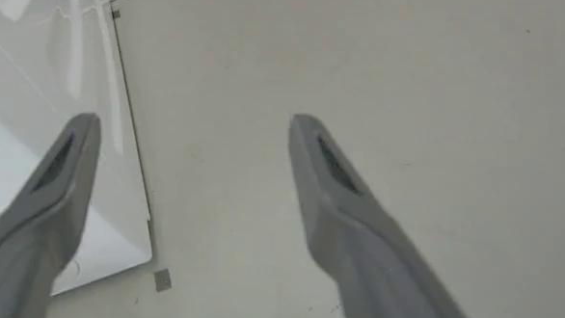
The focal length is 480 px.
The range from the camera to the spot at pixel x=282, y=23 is 0.647 m.
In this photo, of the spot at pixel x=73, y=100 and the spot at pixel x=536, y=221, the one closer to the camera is the spot at pixel x=73, y=100.
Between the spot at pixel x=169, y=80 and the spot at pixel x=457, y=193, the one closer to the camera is the spot at pixel x=457, y=193.
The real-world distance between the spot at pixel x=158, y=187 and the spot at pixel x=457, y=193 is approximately 0.310 m.
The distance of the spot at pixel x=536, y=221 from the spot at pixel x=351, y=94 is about 0.213 m.
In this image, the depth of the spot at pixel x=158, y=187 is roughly 0.546 m.
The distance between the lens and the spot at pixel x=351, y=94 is 0.568 m.
